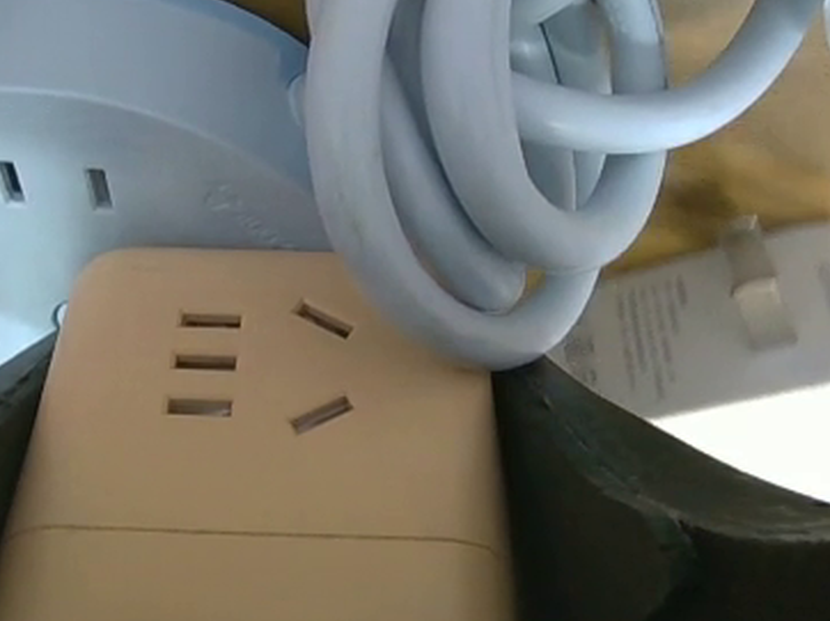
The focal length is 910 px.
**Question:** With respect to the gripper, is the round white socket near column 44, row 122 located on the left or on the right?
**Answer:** left

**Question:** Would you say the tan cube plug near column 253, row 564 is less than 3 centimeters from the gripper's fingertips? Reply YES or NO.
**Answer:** NO

